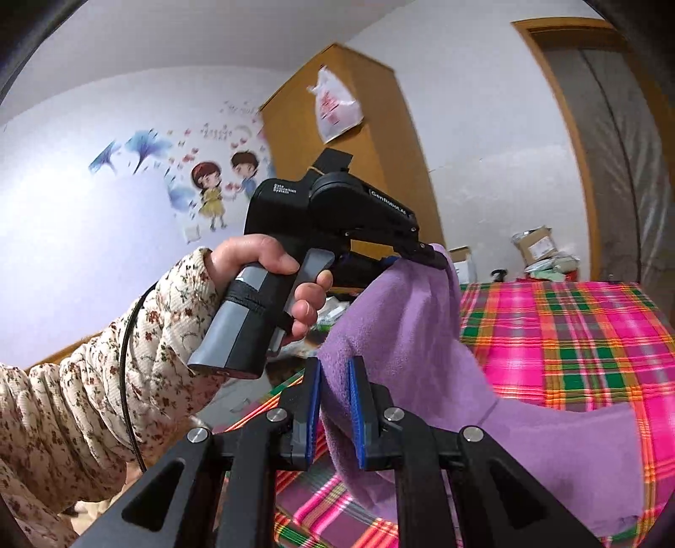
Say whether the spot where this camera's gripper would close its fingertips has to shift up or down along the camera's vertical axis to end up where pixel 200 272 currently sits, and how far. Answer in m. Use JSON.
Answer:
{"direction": "up", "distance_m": 0.052}

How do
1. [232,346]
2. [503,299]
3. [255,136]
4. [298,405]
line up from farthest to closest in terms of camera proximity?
[255,136] > [503,299] > [232,346] > [298,405]

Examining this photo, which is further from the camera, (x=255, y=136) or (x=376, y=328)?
(x=255, y=136)

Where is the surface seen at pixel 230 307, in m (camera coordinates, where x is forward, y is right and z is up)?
(0.150, -0.064, -0.007)

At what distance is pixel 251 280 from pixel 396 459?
13.6 centimetres

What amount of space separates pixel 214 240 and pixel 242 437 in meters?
1.560

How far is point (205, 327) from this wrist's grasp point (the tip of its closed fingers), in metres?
0.090

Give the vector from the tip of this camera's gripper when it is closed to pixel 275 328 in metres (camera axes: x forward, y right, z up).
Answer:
(0.028, -0.038, 0.016)

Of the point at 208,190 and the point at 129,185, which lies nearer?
the point at 129,185

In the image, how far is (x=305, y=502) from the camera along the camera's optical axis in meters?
0.209

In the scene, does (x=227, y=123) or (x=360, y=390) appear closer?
(x=360, y=390)

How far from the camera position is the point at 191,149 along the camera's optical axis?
4.095 ft

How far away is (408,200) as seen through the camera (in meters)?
1.242

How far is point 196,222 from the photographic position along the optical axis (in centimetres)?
132.6

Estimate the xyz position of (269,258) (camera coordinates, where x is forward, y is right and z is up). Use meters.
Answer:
(0.167, -0.044, 0.025)

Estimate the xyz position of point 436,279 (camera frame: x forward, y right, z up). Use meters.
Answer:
(0.230, 0.094, 0.015)

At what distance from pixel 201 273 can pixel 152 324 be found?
0.203ft

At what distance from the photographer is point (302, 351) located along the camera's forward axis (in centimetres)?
89.8

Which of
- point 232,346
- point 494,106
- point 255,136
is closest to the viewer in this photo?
point 232,346

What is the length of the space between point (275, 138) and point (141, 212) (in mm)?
988

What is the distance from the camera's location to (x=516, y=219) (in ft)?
3.770

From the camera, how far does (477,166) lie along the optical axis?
119.4 cm

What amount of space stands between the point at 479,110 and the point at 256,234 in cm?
159.1

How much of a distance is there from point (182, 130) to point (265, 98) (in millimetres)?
747

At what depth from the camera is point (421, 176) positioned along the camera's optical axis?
135.2 cm

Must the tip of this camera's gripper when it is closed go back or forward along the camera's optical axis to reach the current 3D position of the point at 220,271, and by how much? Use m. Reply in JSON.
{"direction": "forward", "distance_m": 0.036}

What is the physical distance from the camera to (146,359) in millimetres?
158
